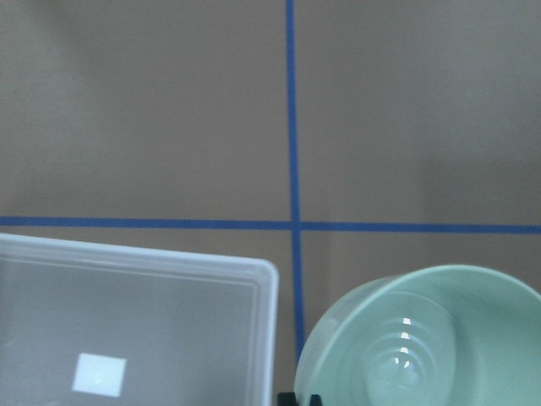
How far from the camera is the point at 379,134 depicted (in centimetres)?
46.0

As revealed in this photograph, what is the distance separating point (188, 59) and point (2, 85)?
216 mm

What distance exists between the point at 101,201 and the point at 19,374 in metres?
0.185

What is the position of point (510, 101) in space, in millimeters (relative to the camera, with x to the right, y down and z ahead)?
(292, -127, 478)

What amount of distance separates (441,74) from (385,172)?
0.490ft

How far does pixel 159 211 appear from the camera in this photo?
427 mm

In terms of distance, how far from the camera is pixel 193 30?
0.483m

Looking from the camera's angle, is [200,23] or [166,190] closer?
[166,190]

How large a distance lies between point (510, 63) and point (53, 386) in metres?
0.633

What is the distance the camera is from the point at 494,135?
466 millimetres

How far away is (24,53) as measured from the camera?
465 mm

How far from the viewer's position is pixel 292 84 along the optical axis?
471 mm

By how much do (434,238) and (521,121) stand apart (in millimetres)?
188

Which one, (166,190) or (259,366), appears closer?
(259,366)

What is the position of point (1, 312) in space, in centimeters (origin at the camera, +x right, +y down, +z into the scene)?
(-27.2, 10.8, 39.5)

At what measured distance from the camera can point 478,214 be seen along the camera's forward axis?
442 mm

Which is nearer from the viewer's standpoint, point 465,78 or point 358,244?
point 358,244

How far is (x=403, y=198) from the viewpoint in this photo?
44.3cm

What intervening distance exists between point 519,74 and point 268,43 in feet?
1.032

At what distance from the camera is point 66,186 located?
1.408ft

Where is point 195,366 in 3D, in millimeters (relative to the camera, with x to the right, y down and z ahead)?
(-75, 160, 391)
